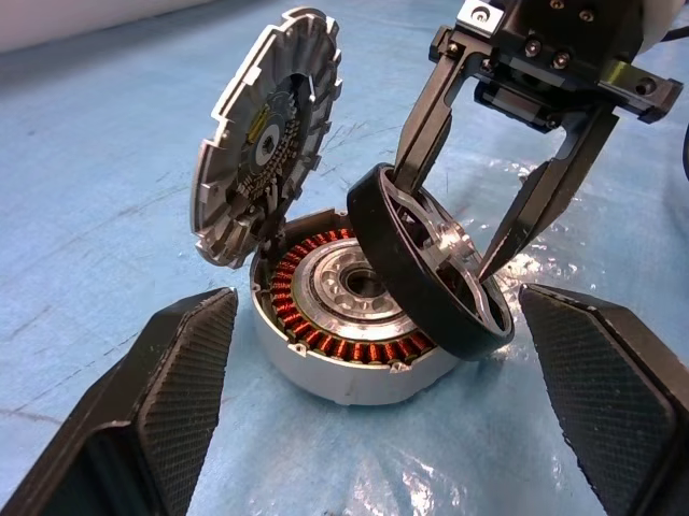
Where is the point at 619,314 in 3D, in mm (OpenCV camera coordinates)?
(48, 9, 74)

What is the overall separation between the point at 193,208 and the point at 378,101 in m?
0.29

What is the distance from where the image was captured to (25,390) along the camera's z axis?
16.1 cm

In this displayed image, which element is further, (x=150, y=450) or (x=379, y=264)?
(x=379, y=264)

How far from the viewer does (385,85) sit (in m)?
0.39

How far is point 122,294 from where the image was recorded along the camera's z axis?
0.644ft

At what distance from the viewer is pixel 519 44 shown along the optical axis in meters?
0.14

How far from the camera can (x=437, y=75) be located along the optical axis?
0.512 feet

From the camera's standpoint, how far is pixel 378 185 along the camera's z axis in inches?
5.69

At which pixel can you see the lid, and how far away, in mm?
[265, 134], 130 mm

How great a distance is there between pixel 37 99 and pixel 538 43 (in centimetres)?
37.7

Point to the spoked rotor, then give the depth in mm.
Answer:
(430, 269), 131 mm

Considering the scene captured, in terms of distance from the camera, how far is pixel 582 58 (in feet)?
0.45

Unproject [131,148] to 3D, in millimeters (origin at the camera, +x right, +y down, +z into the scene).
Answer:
(-148, -78, 290)

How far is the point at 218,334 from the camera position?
0.296 feet

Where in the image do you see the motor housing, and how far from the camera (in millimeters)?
(345,349), 146 millimeters

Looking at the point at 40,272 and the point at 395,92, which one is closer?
the point at 40,272

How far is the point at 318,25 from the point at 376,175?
0.05 meters

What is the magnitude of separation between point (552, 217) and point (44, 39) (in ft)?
1.75

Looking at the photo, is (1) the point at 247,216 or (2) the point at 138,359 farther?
(1) the point at 247,216
